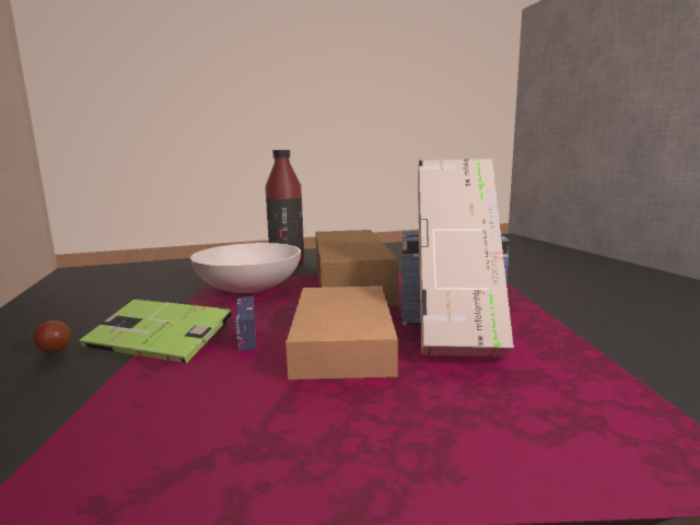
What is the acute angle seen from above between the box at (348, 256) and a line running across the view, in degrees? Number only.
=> 84
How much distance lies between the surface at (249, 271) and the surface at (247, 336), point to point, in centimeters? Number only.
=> 15.9
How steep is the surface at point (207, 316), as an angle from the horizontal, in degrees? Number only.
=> 15
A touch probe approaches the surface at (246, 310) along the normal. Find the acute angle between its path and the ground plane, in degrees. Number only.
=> 90
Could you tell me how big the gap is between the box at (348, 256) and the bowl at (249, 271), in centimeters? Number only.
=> 2.5
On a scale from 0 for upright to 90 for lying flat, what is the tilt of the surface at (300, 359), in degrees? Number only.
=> 0
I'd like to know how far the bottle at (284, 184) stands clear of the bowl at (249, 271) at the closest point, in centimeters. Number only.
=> 3.9
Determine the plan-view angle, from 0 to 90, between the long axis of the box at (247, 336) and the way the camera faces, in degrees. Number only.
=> 12
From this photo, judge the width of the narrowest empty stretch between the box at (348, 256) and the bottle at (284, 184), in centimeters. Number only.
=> 3.1
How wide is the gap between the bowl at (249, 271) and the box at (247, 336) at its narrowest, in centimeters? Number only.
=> 8.2
